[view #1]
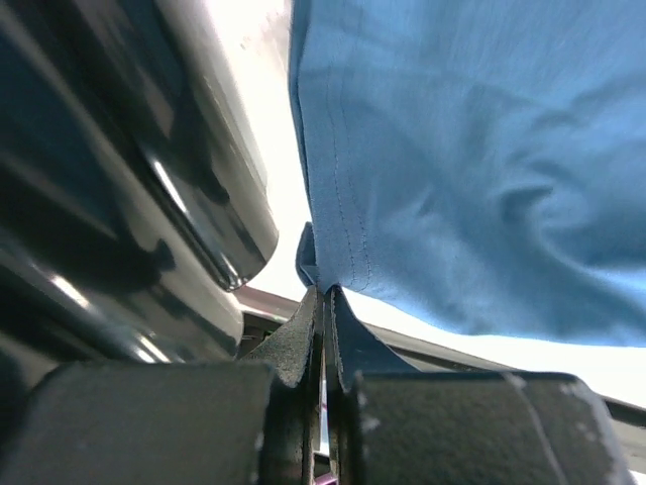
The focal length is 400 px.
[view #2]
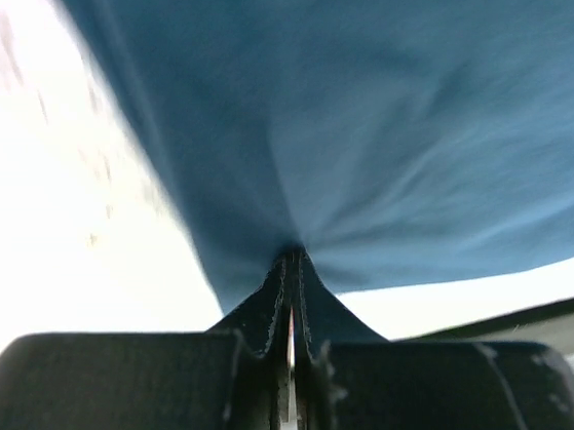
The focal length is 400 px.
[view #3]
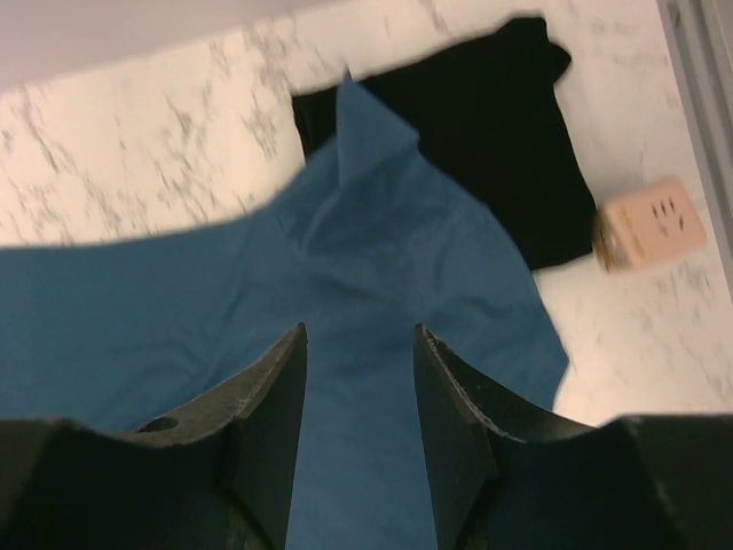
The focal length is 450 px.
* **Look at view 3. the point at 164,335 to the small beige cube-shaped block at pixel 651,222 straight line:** 42 centimeters.
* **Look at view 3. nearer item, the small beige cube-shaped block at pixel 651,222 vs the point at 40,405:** The small beige cube-shaped block at pixel 651,222.
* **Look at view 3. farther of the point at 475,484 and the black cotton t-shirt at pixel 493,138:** The black cotton t-shirt at pixel 493,138.
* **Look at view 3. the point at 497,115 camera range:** 37 centimeters.
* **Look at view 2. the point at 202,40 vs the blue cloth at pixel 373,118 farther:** The blue cloth at pixel 373,118.
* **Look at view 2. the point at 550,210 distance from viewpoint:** 16 centimeters.
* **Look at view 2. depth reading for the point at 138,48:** 8 centimeters.
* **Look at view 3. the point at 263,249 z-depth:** 41 centimeters.
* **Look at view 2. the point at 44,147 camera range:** 10 centimeters.
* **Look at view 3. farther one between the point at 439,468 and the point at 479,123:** The point at 479,123.
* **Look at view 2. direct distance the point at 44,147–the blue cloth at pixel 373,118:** 9 centimeters.
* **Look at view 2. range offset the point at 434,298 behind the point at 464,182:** 8 centimeters.
